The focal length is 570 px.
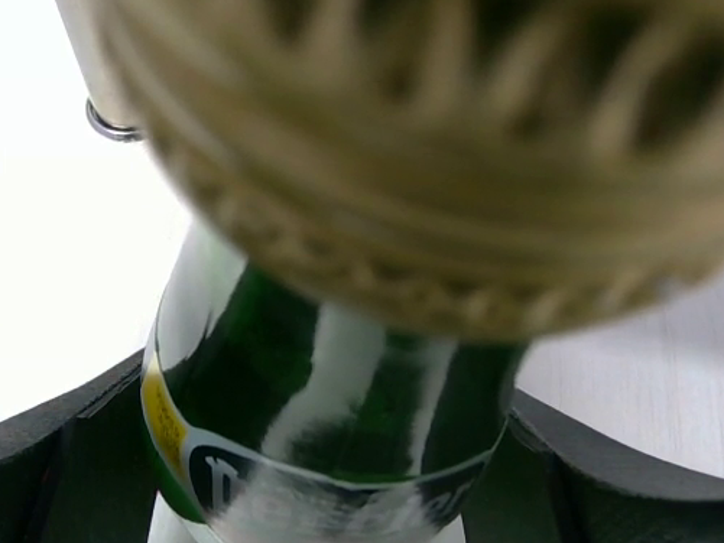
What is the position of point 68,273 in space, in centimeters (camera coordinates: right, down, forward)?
(-13.3, 0.1, 25.0)

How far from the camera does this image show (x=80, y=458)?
0.074 meters

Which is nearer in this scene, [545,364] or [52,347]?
[545,364]

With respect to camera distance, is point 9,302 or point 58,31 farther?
point 58,31

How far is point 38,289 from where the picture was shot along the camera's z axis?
24.4 centimetres

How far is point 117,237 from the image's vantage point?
26.0 cm

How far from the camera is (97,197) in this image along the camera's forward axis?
0.872 feet

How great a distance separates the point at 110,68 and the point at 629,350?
0.211 metres

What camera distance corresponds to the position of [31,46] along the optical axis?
29.0 centimetres

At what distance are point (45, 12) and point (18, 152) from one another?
8.9cm

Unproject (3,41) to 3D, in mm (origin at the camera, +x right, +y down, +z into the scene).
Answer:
(-187, -120, 288)

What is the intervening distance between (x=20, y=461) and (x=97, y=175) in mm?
228

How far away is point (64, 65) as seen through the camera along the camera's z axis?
28.9cm

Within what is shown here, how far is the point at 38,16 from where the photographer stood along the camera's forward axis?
0.977 feet

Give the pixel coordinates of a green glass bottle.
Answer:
(296, 361)

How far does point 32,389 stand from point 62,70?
16.7 centimetres

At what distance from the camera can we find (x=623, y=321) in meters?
0.222

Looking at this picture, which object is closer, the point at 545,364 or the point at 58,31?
the point at 545,364
